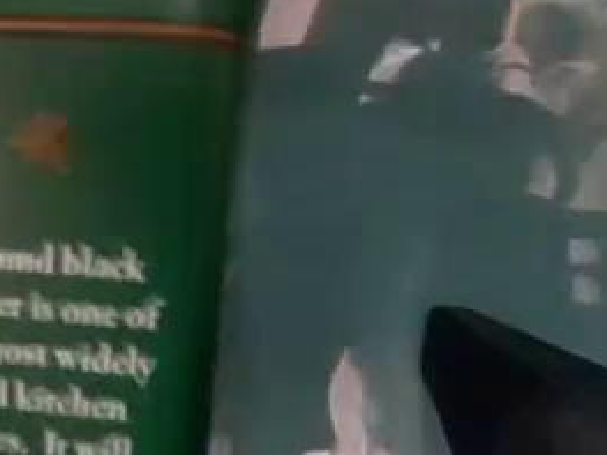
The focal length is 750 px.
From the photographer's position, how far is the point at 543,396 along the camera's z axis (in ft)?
0.288

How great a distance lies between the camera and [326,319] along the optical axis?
0.105 m

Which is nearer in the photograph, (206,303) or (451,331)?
(206,303)

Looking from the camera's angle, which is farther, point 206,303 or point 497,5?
point 497,5

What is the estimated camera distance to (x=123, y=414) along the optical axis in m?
0.059

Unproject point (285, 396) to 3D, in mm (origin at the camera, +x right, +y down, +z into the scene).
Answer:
(-3, 23, 106)

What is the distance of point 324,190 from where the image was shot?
0.330 feet

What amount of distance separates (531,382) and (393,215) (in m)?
0.026

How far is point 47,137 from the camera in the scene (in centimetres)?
5.6

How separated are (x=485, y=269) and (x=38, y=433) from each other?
67 millimetres

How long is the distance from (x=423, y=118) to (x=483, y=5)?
1.6 cm

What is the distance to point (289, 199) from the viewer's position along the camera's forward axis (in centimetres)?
10.0

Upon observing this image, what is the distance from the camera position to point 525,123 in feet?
0.341

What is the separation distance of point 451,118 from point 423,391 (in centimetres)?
3.7

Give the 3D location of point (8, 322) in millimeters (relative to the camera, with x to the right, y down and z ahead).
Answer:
(-24, 8, 57)

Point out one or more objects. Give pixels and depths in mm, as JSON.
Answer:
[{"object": "green tin", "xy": [61, 255], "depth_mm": 57}]

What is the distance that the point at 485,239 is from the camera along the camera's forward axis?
4.15 inches
